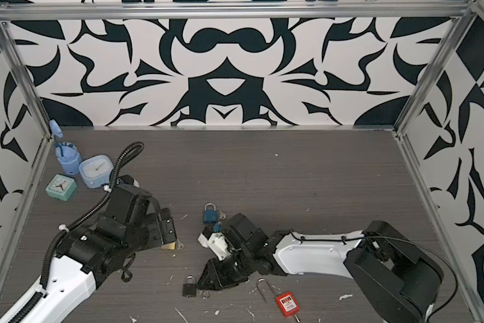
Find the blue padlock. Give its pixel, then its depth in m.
(209, 217), 1.017 m
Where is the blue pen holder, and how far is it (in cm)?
(69, 156), 106.1 cm
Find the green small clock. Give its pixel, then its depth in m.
(60, 186), 1.057 m
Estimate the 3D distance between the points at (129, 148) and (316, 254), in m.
0.344
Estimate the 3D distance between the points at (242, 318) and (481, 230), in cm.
63.5
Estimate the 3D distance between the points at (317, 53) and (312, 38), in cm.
5.6
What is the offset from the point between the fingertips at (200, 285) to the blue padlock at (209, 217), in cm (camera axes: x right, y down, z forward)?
2.3, -14.7, 12.5
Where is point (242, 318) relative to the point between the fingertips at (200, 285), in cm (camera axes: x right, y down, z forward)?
9.8, 6.6, -3.0
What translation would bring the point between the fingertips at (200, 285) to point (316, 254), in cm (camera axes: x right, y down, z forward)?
19.1, -14.1, -29.1
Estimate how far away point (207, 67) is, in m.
1.113
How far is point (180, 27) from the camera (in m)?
1.016
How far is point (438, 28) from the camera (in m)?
1.014
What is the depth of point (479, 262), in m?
0.939
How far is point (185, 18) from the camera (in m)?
1.006
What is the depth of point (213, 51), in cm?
107.5
